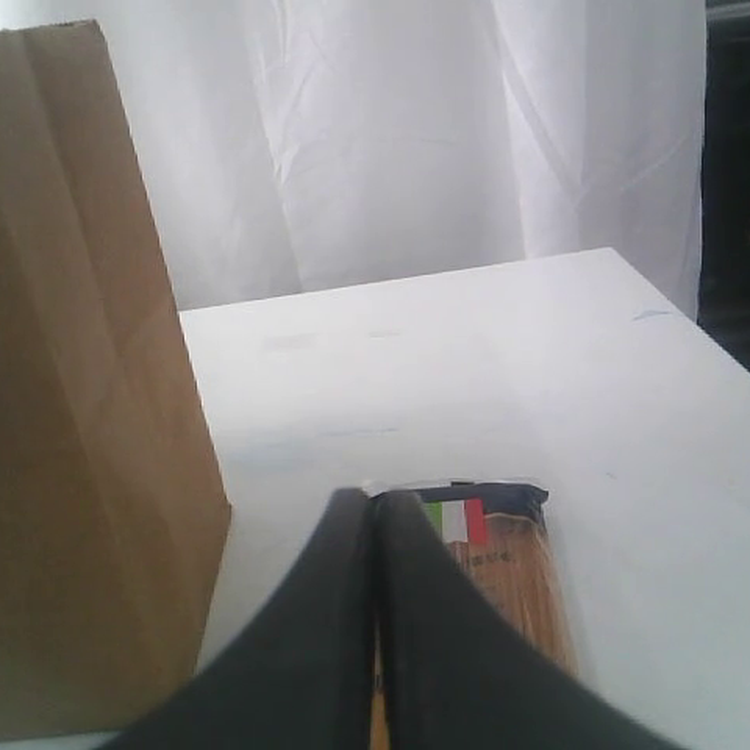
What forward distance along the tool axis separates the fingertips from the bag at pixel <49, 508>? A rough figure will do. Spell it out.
Thirteen centimetres
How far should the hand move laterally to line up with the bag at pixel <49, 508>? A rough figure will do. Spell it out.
Left by eleven centimetres
